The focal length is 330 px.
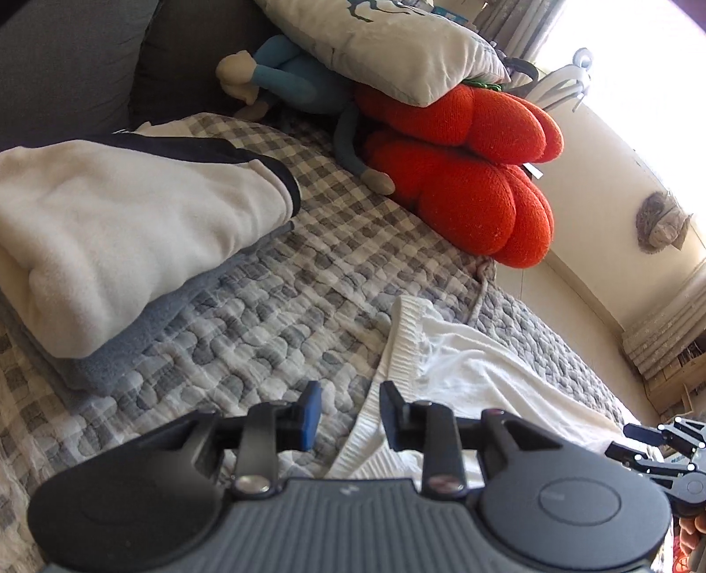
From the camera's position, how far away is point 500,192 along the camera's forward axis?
0.398 m

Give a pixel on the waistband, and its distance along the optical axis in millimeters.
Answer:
(401, 344), 268 millimeters

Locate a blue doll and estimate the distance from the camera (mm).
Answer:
(282, 74), 359 mm

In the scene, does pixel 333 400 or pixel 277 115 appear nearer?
pixel 333 400

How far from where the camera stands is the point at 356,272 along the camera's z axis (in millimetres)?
331

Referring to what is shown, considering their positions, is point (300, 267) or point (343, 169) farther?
point (343, 169)

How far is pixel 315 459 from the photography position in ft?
0.628

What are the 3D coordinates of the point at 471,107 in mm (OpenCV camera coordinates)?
(172, -283, 374)

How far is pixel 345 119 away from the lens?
0.491 metres

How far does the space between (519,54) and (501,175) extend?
1619mm

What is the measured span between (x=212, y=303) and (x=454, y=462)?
21.7 centimetres

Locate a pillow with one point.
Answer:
(388, 49)

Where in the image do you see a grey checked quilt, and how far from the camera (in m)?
(265,299), 0.262 m

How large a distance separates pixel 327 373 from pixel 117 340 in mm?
147

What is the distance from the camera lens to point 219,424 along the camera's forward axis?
91 mm

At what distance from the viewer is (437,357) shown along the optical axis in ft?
0.894

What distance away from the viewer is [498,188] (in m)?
0.400

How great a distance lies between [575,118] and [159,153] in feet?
7.539

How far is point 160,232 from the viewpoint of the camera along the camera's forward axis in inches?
5.45

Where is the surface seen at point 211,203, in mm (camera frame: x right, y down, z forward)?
(-85, -67, 186)

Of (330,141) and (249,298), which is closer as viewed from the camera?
(249,298)
